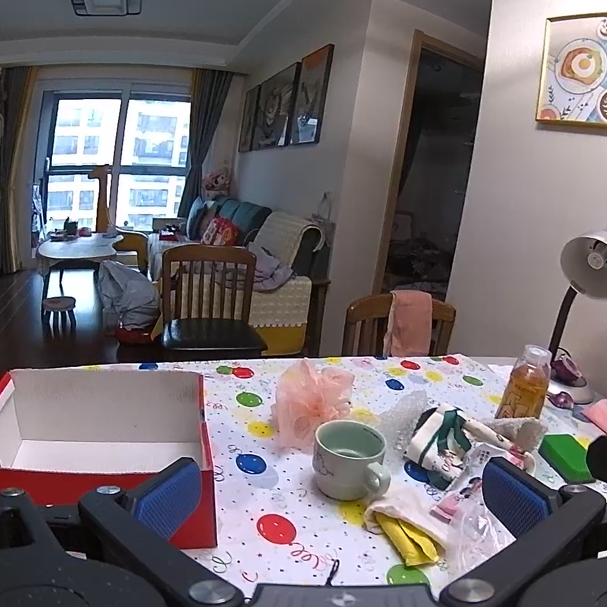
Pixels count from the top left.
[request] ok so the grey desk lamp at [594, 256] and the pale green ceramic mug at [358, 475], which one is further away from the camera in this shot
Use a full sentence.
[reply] Seen from the camera, of the grey desk lamp at [594, 256] and the pale green ceramic mug at [358, 475] the further one is the grey desk lamp.
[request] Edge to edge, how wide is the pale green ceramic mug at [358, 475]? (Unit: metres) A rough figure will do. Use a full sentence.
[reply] The true width of the pale green ceramic mug at [358, 475] is 0.08 metres.
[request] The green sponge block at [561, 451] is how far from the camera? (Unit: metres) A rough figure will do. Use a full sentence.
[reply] In camera coordinates, the green sponge block at [561, 451] has a depth of 0.65 metres.
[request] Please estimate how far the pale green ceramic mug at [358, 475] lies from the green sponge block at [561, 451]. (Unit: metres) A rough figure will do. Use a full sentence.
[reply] The 3D distance between the pale green ceramic mug at [358, 475] and the green sponge block at [561, 451] comes to 0.37 metres.
